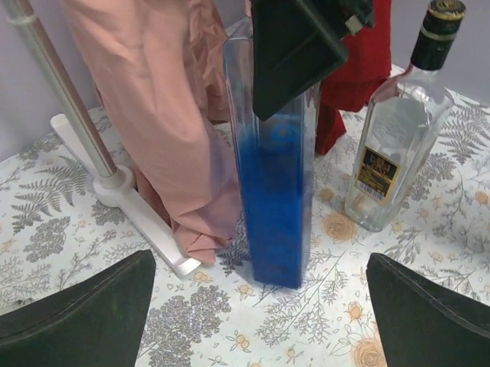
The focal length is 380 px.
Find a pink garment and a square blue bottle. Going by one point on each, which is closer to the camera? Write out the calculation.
Pink garment: pixel (149, 41), depth ≈ 26.4 cm
Square blue bottle: pixel (275, 141), depth ≈ 29.5 cm
Comparison: 26.4 < 29.5
Closer to the camera: pink garment
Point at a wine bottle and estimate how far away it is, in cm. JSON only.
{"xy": [411, 104], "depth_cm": 35.0}
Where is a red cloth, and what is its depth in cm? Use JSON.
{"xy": [357, 78], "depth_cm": 42.1}
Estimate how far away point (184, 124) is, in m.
0.309
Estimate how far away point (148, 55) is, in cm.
26.2
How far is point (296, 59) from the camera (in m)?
0.236
